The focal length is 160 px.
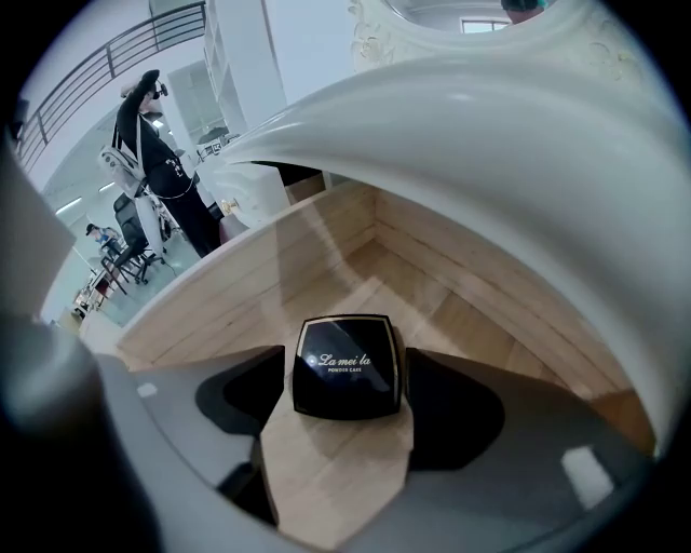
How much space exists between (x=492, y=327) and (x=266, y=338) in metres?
0.20

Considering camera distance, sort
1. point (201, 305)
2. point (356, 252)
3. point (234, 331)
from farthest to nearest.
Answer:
point (356, 252)
point (234, 331)
point (201, 305)

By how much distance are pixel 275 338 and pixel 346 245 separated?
0.11m

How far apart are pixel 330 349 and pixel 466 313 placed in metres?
0.12

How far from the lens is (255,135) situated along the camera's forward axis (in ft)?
0.33

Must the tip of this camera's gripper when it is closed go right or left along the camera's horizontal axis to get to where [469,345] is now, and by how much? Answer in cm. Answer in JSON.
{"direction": "right", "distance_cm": 10.4}

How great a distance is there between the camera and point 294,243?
0.402 ft

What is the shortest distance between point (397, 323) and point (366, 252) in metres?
0.08

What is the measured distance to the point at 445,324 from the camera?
4.71 inches

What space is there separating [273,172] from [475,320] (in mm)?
205

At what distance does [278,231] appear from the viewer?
109 mm

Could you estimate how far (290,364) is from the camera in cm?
11.4

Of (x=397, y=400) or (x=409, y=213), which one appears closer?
(x=397, y=400)

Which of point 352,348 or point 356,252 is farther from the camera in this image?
point 356,252

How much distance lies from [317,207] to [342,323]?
8.7 centimetres

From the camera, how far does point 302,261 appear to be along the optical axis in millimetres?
136

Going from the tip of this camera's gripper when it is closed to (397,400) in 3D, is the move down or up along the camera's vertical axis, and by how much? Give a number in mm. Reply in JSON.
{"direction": "down", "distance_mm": 37}

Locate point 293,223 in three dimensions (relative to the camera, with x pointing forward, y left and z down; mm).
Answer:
(113, 38, -37)

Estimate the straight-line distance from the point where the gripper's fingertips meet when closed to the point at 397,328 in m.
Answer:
0.05

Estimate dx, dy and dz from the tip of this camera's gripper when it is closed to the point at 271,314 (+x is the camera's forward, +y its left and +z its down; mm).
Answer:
(30, 59, -16)

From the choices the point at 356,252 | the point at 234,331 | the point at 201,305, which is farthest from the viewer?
the point at 356,252

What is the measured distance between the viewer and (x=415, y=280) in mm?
149

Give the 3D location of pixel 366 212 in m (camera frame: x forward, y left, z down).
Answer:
(0.157, -0.021, -0.061)

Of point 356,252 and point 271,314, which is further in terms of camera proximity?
point 356,252

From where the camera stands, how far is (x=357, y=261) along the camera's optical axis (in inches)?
6.74

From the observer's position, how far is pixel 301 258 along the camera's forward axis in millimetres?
134

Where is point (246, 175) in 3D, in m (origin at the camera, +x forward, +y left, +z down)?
(0.127, 0.094, -0.093)
